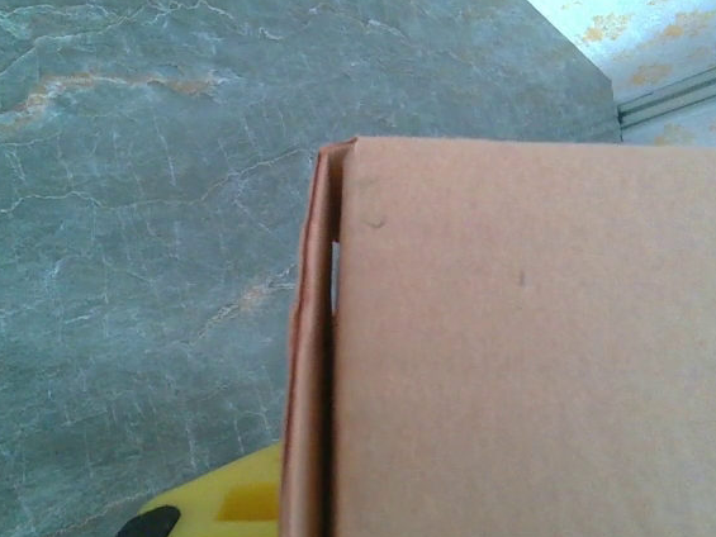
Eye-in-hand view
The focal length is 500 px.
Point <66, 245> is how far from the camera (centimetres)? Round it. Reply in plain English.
Approximately 17 cm.
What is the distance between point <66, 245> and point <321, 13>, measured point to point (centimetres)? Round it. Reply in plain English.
My estimate is 20 cm.
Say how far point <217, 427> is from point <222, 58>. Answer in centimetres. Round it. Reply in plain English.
They're about 17 cm apart.
